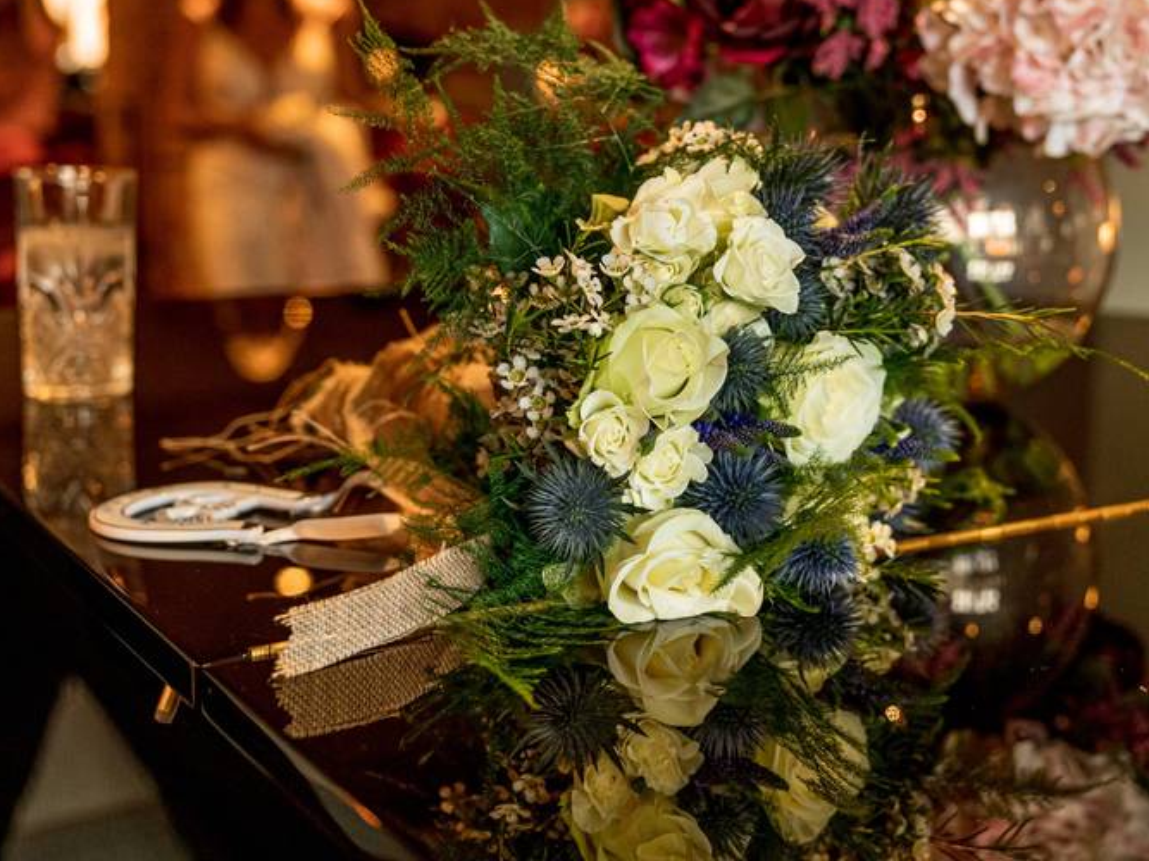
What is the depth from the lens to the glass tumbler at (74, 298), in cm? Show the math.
Edge pixels: (74, 164), (74, 403)
Physical size across the line of sight ≈ 17.2 cm
Size in the image = 403 - 164 = 239 px
Focal length ≈ 1630 px
Distance from the camera = focal length × physical size / size in the image = 1630 × 17.2 / 239 = 117.3 cm
